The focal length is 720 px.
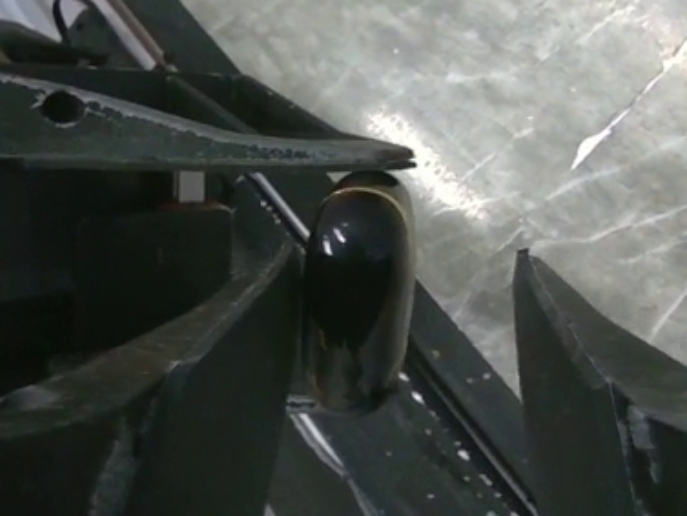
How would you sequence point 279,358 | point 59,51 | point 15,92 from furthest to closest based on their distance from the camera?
1. point 59,51
2. point 15,92
3. point 279,358

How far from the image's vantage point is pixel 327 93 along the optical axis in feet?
1.408

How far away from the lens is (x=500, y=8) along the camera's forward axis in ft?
1.212

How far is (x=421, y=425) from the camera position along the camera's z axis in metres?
0.391

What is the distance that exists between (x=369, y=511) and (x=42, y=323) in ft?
0.796

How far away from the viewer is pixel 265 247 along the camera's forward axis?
45.0cm

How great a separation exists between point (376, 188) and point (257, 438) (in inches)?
2.40

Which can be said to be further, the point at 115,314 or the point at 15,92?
the point at 115,314

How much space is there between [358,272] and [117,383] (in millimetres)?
69

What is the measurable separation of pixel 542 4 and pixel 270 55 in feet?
0.586

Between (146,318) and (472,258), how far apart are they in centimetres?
19.8

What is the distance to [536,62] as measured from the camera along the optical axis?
1.175 ft

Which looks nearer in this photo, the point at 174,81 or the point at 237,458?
the point at 237,458

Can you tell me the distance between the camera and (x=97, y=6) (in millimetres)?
530

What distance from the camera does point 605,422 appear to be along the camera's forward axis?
0.068 m

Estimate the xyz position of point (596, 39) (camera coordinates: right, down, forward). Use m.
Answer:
(0.127, -0.110, 0.341)

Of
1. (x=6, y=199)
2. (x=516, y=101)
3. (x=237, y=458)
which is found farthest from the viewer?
(x=516, y=101)

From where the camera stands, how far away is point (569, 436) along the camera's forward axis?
0.085 metres

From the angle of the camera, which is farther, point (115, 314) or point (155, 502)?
point (115, 314)

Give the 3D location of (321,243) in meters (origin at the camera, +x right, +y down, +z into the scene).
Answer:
(-0.004, -0.003, 0.150)

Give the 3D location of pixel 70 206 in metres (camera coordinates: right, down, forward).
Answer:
(-0.074, -0.014, 0.205)

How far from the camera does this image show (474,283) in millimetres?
376

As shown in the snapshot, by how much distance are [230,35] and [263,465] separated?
0.398 m
